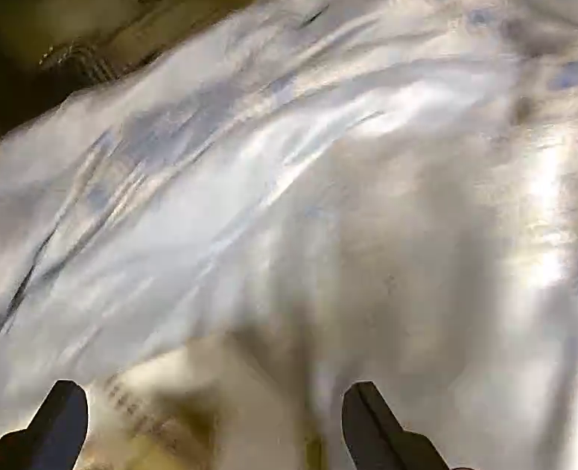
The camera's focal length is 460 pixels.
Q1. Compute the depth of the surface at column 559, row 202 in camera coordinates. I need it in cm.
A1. Approximately 19.5 cm.

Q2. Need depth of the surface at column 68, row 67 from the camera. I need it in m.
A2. Approximately 1.179 m.

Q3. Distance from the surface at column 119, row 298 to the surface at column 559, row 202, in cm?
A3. Approximately 36.3 cm.

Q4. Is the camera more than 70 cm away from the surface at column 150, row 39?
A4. Yes.

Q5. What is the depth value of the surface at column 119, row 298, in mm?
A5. Approximately 403 mm.

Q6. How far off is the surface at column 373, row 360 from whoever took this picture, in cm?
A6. Approximately 22.2 cm.

